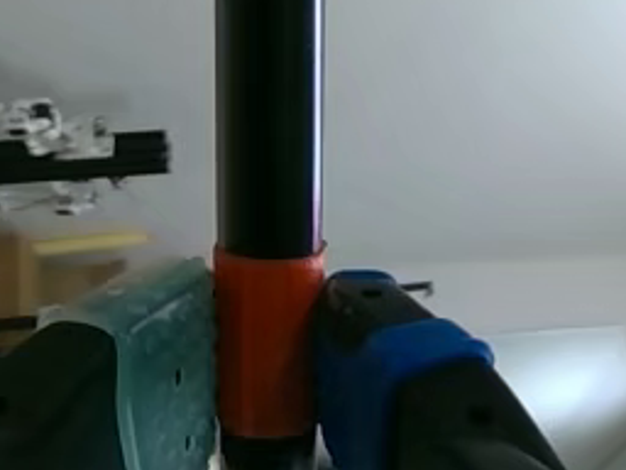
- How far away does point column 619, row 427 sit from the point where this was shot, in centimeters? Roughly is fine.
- 240 cm
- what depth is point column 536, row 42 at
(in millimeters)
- 1785 mm
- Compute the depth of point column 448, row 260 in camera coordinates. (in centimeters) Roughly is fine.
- 258 cm
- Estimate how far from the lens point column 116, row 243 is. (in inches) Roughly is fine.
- 92 in
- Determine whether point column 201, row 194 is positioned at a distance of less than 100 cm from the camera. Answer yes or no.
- no
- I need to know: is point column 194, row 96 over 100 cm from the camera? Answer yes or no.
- yes
